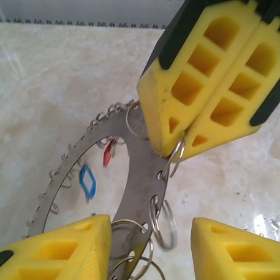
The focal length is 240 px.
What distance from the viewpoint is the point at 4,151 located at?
0.362m

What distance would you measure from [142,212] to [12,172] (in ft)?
0.981

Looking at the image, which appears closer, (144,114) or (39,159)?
(144,114)

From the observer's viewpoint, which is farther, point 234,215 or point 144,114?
point 234,215

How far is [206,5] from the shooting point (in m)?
0.083

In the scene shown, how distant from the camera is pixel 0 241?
0.928 ft

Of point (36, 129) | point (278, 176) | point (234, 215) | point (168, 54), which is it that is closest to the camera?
point (168, 54)

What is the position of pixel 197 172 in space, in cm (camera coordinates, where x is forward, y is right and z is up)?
(33.2, 8.0, -4.4)

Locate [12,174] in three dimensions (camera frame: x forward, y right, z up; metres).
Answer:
(0.337, -0.176, -0.048)

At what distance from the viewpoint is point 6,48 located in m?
0.539

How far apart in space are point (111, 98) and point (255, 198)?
0.279 m

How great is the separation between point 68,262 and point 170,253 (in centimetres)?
23.5

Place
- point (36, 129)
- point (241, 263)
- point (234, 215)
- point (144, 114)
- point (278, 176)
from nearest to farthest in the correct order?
point (241, 263)
point (144, 114)
point (234, 215)
point (278, 176)
point (36, 129)

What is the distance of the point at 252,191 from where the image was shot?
12.27 inches

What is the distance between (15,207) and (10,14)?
1.987ft

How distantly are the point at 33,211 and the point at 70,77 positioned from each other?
10.50 inches

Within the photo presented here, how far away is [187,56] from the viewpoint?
8.8cm

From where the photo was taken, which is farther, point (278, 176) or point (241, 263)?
point (278, 176)

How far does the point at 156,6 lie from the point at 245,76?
612 mm

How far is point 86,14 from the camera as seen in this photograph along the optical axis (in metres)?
0.652

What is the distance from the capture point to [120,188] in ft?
1.048

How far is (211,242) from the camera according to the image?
7.0 cm

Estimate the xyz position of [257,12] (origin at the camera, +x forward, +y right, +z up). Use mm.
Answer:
(86, 43, 47)
